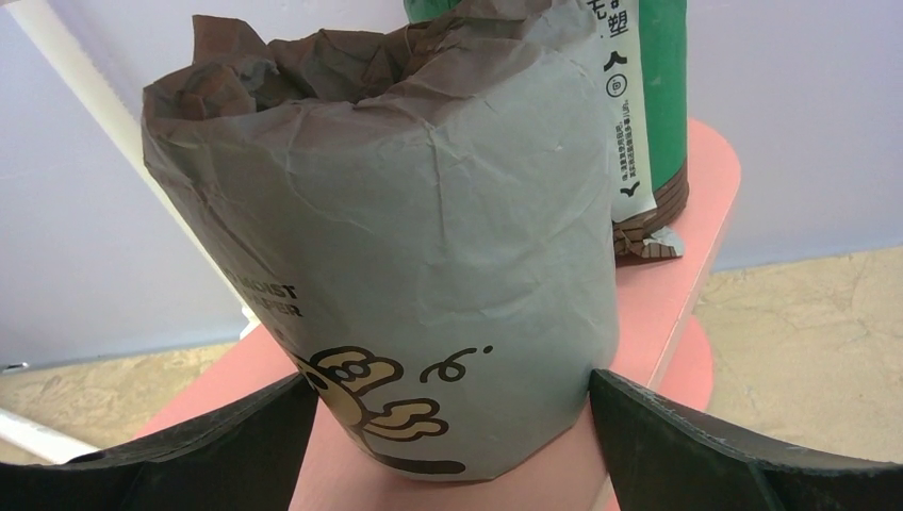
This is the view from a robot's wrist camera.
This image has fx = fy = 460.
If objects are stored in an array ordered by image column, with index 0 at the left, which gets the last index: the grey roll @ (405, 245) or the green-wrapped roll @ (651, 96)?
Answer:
the green-wrapped roll
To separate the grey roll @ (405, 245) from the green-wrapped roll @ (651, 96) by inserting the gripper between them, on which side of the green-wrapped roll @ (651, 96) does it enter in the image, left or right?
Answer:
left
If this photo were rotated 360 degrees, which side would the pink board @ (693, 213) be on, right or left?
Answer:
right
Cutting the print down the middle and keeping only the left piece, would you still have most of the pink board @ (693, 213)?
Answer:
no
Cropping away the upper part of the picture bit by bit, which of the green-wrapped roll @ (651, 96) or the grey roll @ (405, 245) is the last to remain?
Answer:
the grey roll
